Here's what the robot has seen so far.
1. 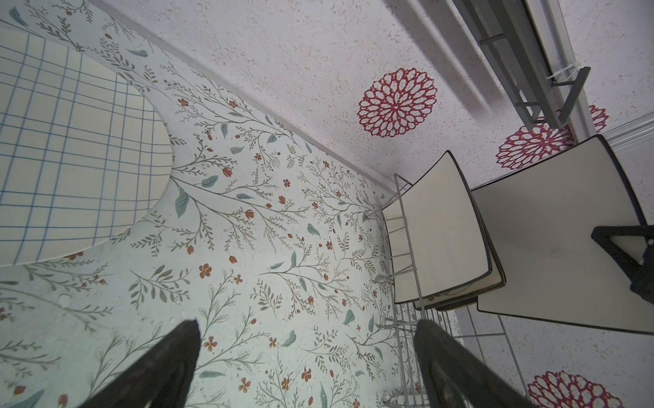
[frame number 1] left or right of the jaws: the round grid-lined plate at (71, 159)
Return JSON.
{"result": "left"}
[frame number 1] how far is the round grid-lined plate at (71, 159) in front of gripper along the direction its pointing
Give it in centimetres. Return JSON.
{"result_cm": 19.0}
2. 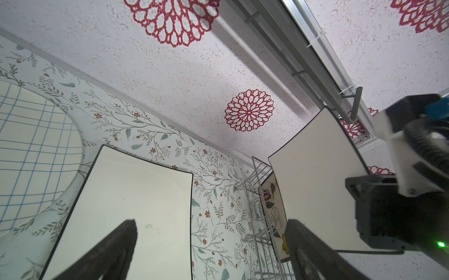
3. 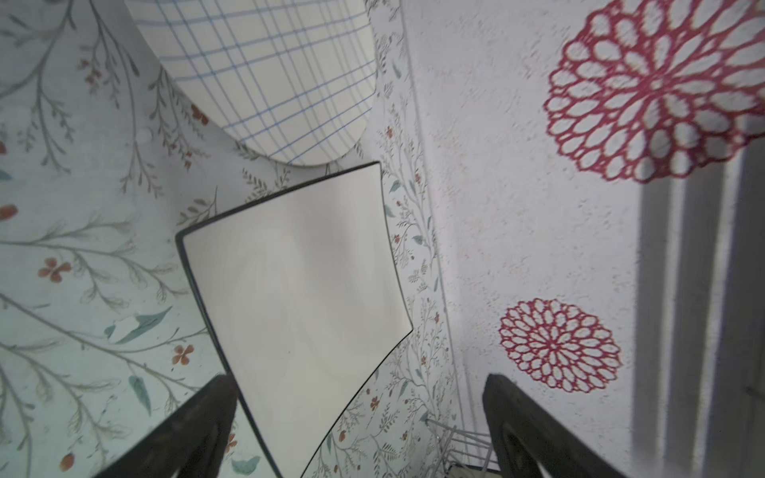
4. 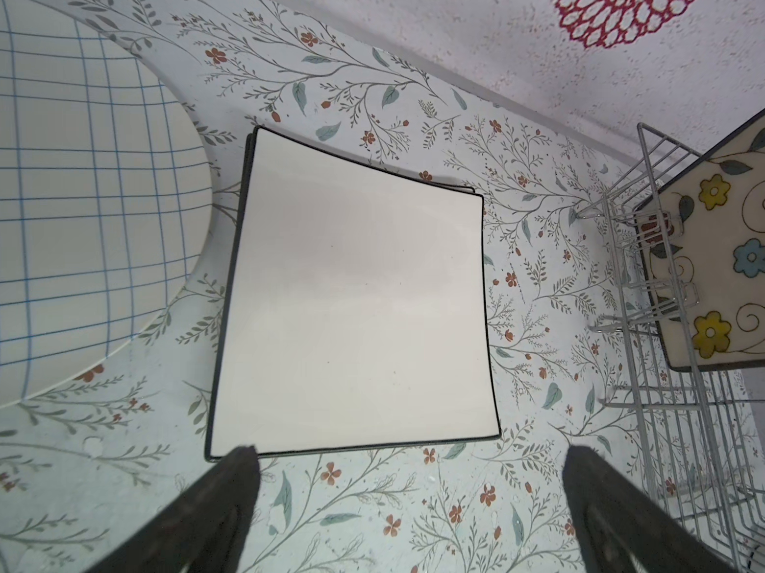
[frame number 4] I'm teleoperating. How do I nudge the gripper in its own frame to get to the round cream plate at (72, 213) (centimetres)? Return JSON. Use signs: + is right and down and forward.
{"right_cm": -21.7, "down_cm": -2.7, "forward_cm": 14.9}
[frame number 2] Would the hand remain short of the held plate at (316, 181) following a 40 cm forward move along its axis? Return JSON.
{"result": false}
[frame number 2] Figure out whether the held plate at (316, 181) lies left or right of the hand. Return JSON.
{"result": "right"}
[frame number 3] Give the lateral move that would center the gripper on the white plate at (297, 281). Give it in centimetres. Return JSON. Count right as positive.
{"right_cm": -5.4}
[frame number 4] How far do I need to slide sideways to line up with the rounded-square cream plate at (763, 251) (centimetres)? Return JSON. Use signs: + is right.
{"right_cm": 34.1}
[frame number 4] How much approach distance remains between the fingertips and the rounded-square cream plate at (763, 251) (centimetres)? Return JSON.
{"result_cm": 22.7}
